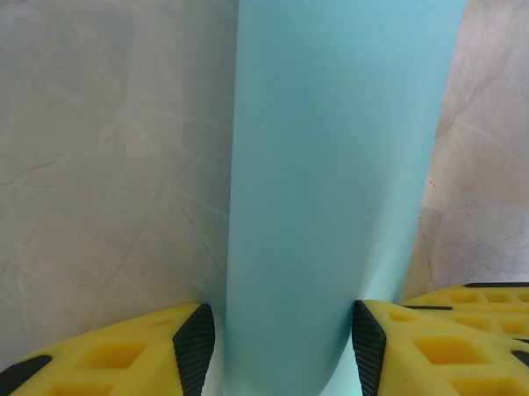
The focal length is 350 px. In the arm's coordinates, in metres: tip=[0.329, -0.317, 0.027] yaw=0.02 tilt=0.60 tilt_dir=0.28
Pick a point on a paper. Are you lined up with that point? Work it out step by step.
Paper: at (338, 150)
Going straight down, the gripper lands at: (278, 317)
Offset right in the picture ~ 0.017 m
Offset up in the picture ~ 0.044 m
Picture right, in the arm's axes = (cos(yaw), sin(yaw)) = (cos(0.02), sin(0.02)) = (1.000, 0.020)
Picture up, in the arm's axes = (-sin(yaw), cos(yaw)) = (-0.020, 1.000)
Move = offset right * picture right + offset up * picture up = 0.017 * (1.000, 0.020) + 0.044 * (-0.020, 1.000) = (0.016, 0.044) m
New position = tip + move = (0.329, -0.317) + (0.016, 0.044) = (0.345, -0.273) m
Length of the move = sqrt(0.016**2 + 0.044**2) = 0.047 m
Lined up (within 0.02 m)? 0.047 >= 0.02, so no
